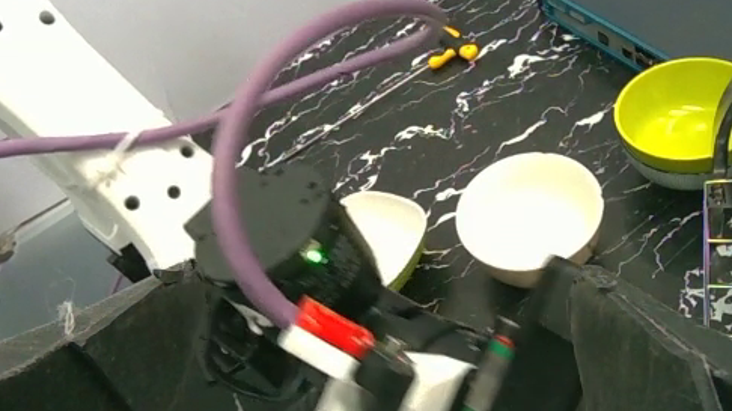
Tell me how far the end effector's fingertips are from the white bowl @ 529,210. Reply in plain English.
Something like 41.1 centimetres.
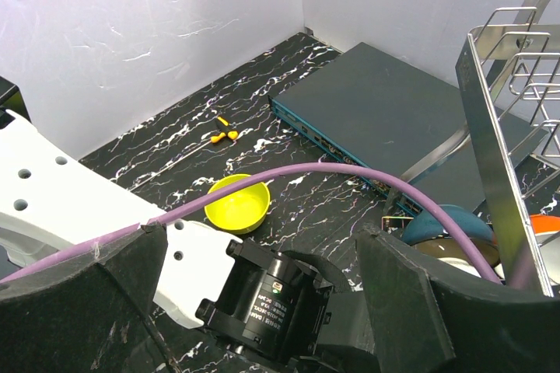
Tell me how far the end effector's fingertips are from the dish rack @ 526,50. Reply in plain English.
Something like 27.3 centimetres.
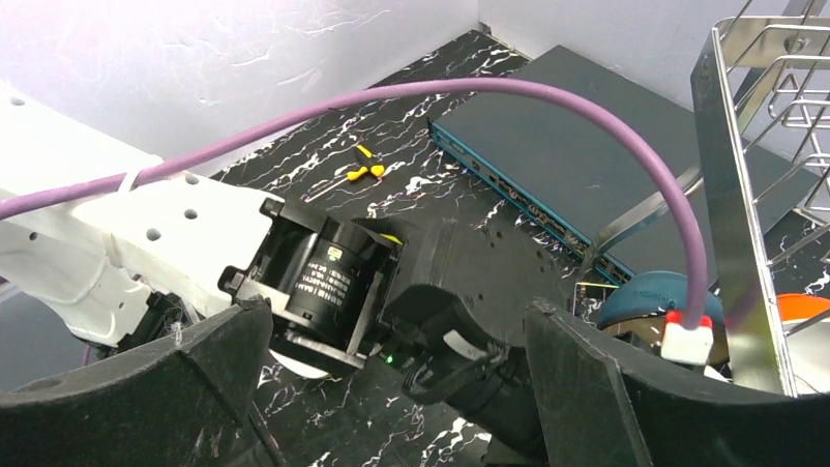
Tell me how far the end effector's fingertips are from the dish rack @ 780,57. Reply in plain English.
Something like 25.3 centimetres.
